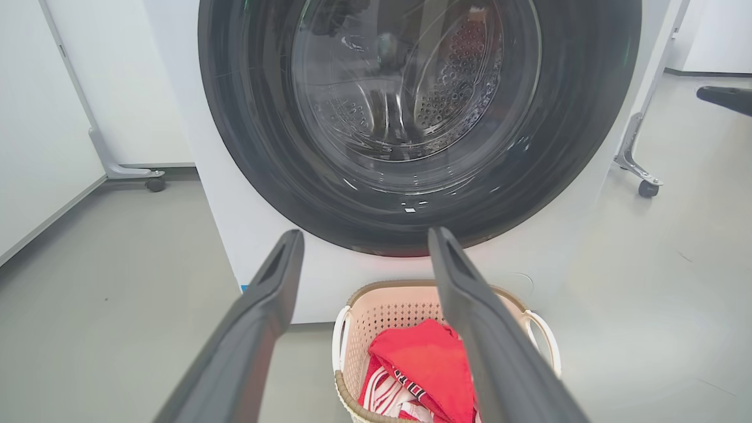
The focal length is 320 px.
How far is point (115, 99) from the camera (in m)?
0.883
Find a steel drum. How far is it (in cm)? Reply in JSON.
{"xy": [458, 76], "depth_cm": 39.9}
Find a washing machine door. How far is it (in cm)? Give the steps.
Location: (249, 122)
Endpoints: (208, 104), (622, 104)
Span in the image = 622 - 208 = 414 px
Actual span ≈ 44.6 cm
Distance from the camera = focal length × actual span / span in the image = 320 × 44.6 / 414 = 34.5 cm
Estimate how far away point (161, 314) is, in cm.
63.2
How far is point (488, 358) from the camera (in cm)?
6.2
